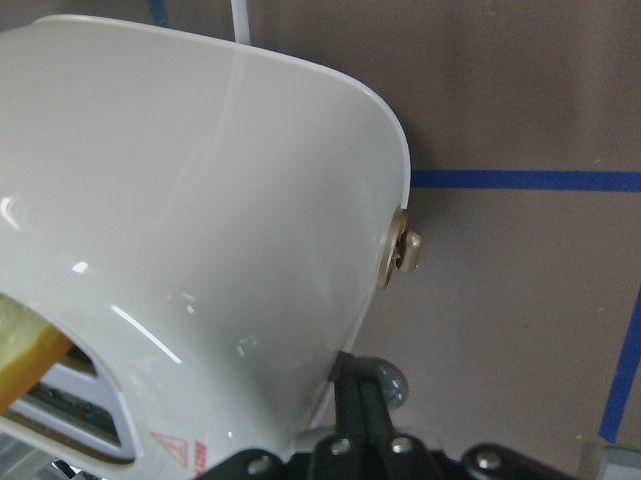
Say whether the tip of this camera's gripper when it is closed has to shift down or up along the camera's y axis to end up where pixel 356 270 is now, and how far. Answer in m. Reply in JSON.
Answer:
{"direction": "up", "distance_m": 0.048}

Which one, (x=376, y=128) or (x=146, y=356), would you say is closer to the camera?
(x=146, y=356)

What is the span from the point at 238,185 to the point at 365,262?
0.060 meters

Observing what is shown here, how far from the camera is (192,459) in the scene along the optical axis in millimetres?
129

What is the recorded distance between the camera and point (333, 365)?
16.0 cm

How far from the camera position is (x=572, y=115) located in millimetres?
197

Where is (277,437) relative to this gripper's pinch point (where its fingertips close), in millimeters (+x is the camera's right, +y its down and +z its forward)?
(-25, -3, -28)

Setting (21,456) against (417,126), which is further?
(21,456)

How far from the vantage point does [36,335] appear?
0.437 feet

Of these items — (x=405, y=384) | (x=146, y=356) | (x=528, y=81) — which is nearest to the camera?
(x=146, y=356)

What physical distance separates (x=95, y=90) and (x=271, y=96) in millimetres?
61

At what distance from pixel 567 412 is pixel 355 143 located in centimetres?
23.8

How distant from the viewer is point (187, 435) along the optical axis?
12.3cm

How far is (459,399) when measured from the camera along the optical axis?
0.321m

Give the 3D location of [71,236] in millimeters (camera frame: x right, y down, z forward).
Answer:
(-62, 0, 113)

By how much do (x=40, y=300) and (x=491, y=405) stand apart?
0.290 metres

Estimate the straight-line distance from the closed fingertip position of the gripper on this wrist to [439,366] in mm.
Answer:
165

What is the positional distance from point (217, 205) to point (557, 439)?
29.8 cm

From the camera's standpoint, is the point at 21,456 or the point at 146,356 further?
the point at 21,456

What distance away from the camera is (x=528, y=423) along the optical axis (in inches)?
12.25

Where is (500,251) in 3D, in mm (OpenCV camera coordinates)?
(92, 8, 246)

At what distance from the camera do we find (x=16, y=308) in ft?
0.440

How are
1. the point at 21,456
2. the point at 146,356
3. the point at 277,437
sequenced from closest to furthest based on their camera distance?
the point at 146,356 → the point at 277,437 → the point at 21,456

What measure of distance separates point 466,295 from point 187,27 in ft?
0.691

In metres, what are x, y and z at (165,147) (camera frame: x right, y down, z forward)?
(-0.049, -0.027, 0.141)

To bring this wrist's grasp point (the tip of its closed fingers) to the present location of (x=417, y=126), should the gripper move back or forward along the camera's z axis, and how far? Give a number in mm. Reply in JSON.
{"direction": "forward", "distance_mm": 64}

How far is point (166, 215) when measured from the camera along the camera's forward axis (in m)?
0.121
